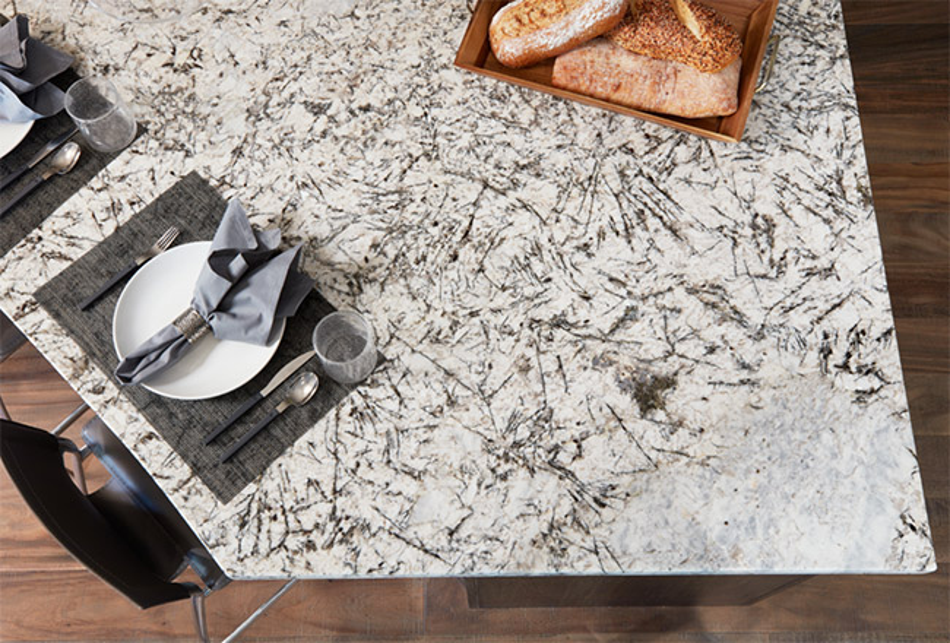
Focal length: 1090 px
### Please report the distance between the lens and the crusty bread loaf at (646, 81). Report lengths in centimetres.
186.5 centimetres

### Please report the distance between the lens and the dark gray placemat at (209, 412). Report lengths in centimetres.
172.3 centimetres

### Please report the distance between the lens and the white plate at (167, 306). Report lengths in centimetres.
177.8 centimetres

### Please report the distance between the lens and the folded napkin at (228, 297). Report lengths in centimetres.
173.6 centimetres

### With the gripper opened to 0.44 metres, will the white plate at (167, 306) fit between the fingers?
Yes

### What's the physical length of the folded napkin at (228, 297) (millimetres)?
356 millimetres

